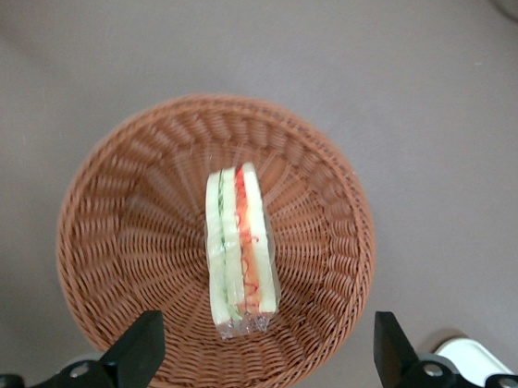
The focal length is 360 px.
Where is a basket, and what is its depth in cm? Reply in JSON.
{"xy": [132, 243], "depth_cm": 37.0}
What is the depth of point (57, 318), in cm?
38.4
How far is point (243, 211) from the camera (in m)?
0.308
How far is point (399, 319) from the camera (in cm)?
41.2
